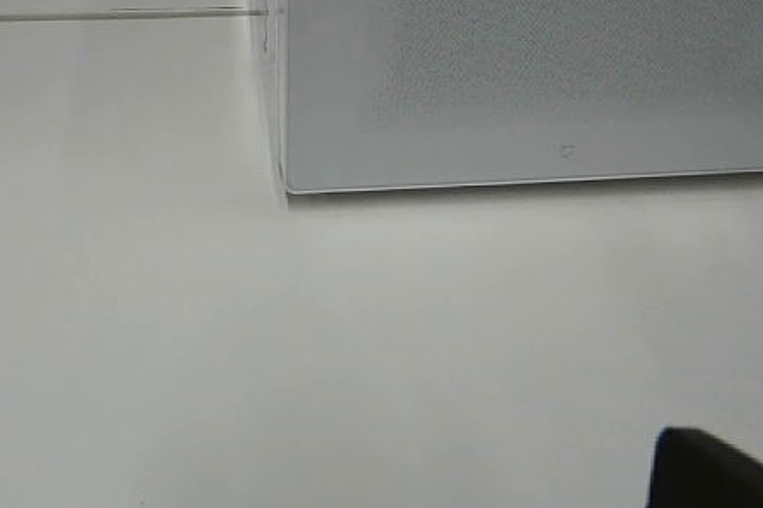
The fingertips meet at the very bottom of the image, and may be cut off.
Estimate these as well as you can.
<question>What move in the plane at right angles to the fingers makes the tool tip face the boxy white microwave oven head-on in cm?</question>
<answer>right 8.1cm; up 2.8cm</answer>
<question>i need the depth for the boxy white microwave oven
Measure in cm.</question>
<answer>around 43.3cm</answer>
